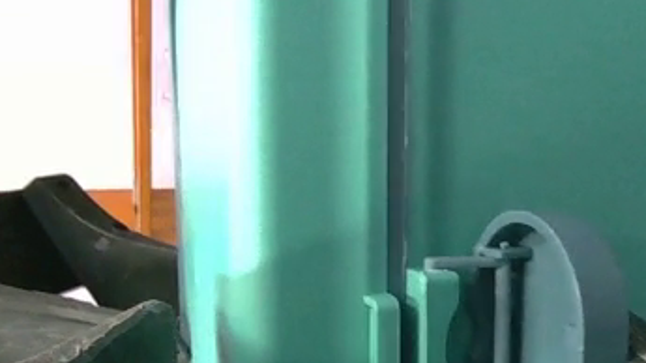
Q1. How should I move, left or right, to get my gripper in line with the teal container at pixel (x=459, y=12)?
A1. right

